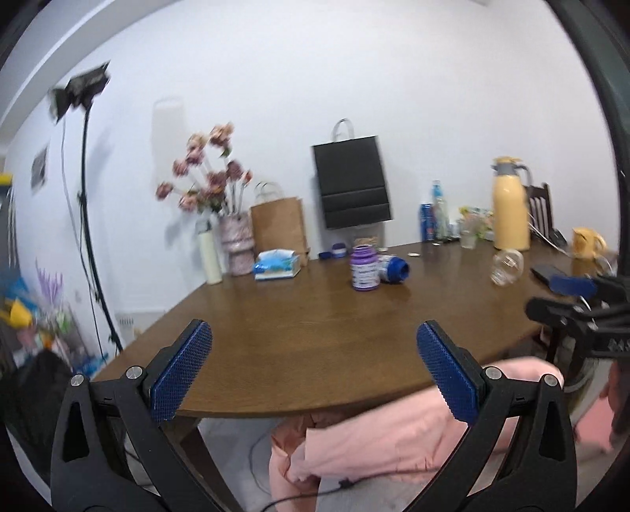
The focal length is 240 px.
Should the camera swing left or right to carry the yellow thermos jug away from the centre of the view?
1. left
2. right
=> 1.
Which is horizontally closer to the image's left edge, the yellow thermos jug or the purple jar?
1. the purple jar
2. the yellow thermos jug
=> 1.
